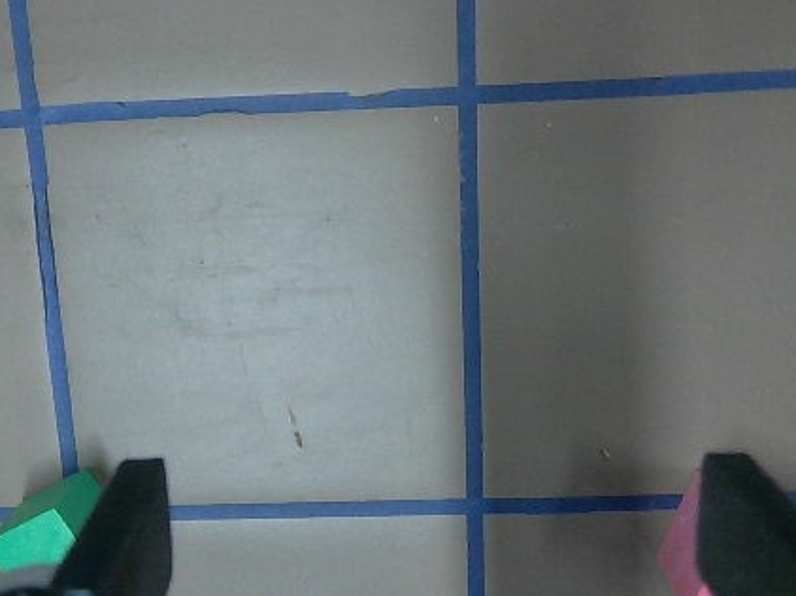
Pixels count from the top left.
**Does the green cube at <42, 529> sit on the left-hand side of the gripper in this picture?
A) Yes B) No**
A

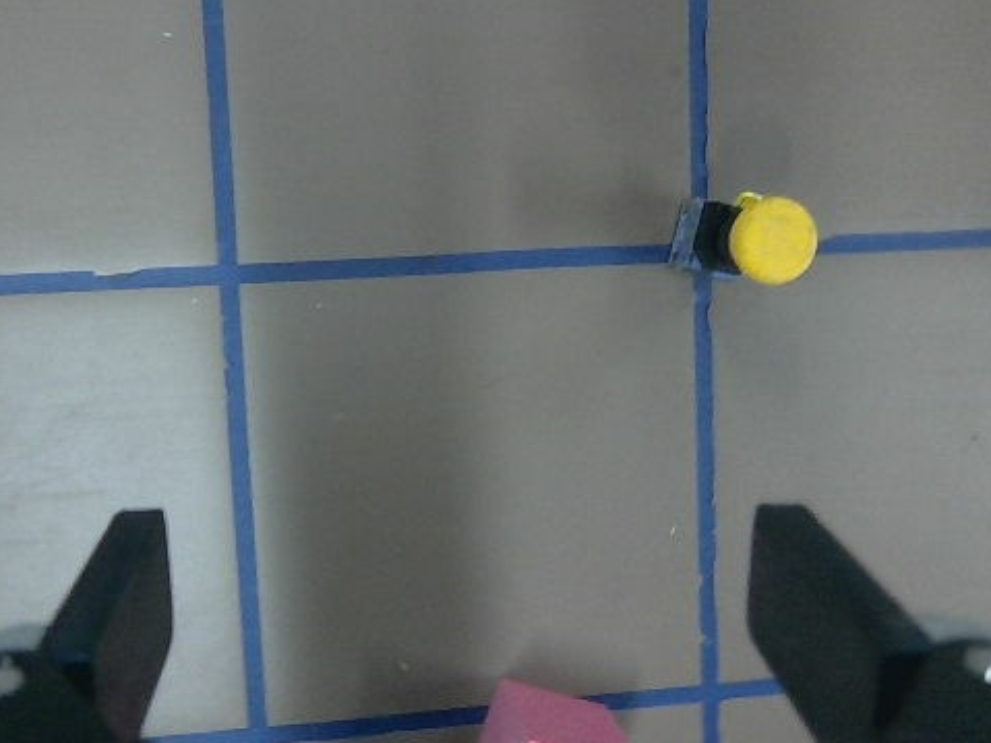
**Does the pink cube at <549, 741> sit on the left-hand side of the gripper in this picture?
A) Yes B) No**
B

